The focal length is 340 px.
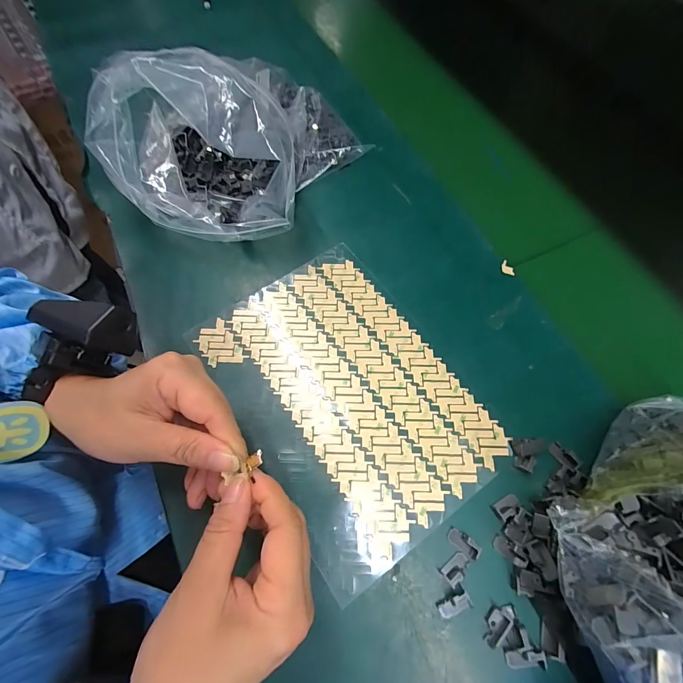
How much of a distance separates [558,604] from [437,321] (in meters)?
0.217

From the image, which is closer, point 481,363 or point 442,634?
point 442,634

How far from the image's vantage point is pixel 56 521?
19.8cm

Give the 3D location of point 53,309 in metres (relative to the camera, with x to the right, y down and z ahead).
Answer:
(-0.187, -0.021, 0.219)

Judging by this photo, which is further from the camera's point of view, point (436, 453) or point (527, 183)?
point (527, 183)

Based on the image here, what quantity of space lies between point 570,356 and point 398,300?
156mm

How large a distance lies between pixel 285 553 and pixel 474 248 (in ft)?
1.011

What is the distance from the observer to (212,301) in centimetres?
31.8

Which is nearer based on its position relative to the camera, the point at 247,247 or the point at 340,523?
the point at 340,523

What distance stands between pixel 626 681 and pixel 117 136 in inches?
20.82

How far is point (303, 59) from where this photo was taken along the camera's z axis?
0.495 meters

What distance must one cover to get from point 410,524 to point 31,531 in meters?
0.224

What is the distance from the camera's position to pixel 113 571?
0.251m

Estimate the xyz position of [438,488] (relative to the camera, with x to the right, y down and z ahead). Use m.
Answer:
(0.073, 0.110, 0.251)

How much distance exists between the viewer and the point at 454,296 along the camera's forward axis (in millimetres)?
320

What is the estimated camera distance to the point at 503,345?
301mm

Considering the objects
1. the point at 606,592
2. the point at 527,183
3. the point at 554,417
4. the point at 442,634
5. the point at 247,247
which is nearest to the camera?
the point at 606,592

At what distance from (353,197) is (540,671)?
0.412 metres

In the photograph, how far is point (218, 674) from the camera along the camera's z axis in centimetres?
13.3

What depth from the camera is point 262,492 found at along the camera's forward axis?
17.3 centimetres

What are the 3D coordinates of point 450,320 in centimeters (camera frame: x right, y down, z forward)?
(9.9, -1.8, 30.9)

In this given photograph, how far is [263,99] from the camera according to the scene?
0.295 meters

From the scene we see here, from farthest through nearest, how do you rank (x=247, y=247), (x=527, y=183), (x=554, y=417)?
(x=527, y=183), (x=247, y=247), (x=554, y=417)
